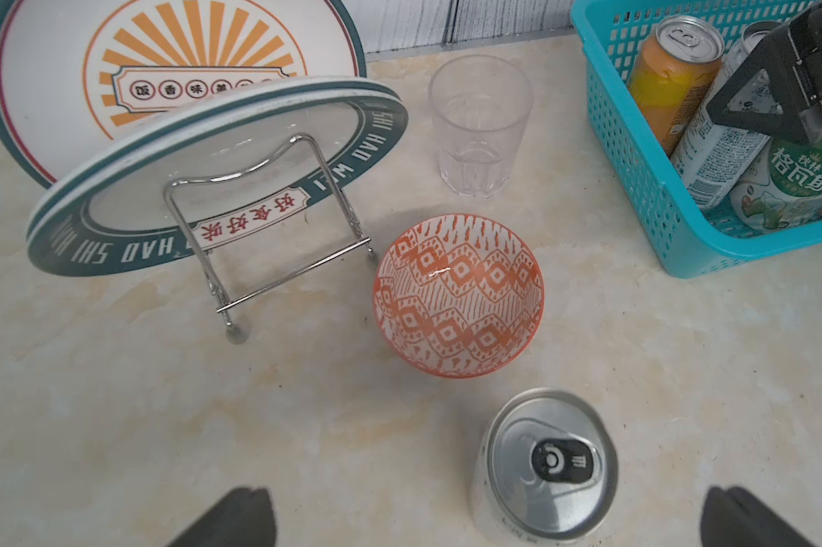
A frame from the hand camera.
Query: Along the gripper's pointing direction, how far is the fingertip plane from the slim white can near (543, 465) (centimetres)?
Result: Around 6.3cm forward.
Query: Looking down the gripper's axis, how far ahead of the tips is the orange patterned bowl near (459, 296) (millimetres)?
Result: The orange patterned bowl near (459, 296): 238mm.
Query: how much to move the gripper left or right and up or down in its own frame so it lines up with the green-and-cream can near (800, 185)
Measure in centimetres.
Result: Go 24.8cm right and 4.0cm down.
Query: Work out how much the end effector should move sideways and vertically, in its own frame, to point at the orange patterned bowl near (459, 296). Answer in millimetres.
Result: Move 11mm left and 113mm down.
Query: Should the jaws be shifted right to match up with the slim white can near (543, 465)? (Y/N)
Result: Y
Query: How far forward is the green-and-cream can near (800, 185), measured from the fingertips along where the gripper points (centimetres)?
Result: 27.0cm forward.
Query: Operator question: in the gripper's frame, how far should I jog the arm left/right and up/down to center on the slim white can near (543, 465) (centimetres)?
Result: Move the gripper 2.7cm right and 6.9cm down.
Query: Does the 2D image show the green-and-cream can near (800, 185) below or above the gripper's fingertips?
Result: In the 2D image, the green-and-cream can near (800, 185) is above the gripper's fingertips.
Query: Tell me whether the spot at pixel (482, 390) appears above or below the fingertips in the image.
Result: The spot at pixel (482, 390) appears above the fingertips in the image.
